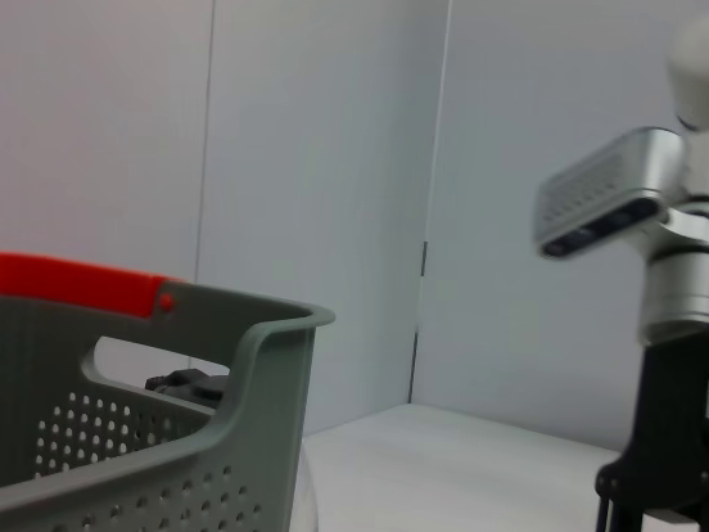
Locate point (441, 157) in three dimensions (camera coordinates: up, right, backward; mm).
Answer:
(135, 108, -973)

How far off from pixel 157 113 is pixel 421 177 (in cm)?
42.8

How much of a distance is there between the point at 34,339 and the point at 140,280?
80 mm

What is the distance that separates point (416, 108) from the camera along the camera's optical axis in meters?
0.921

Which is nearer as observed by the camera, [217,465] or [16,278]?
[217,465]

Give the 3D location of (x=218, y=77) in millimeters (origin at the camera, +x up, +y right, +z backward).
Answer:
(153, -110, -644)

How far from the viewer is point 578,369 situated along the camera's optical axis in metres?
0.899

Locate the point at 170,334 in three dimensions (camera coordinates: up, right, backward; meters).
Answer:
(-0.036, -0.096, -0.410)

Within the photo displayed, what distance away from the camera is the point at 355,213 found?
33.02 inches

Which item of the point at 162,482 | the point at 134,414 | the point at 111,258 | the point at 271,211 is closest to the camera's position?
the point at 162,482

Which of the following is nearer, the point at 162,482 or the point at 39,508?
the point at 39,508

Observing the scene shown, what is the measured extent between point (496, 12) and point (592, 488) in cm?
55.1

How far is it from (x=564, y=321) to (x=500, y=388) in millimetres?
114

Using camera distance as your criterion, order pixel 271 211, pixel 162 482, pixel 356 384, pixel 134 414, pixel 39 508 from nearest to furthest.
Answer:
pixel 39 508 < pixel 162 482 < pixel 134 414 < pixel 271 211 < pixel 356 384

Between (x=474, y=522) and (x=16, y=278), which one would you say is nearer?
(x=16, y=278)

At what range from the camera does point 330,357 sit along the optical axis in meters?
0.836

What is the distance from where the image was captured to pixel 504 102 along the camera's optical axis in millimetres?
932

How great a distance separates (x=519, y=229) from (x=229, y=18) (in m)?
0.439

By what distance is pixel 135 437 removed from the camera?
42.1 cm

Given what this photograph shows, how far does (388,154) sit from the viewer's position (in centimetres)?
88.2

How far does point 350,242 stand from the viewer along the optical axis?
839mm

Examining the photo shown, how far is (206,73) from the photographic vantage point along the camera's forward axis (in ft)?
2.071

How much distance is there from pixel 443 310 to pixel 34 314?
60.4cm
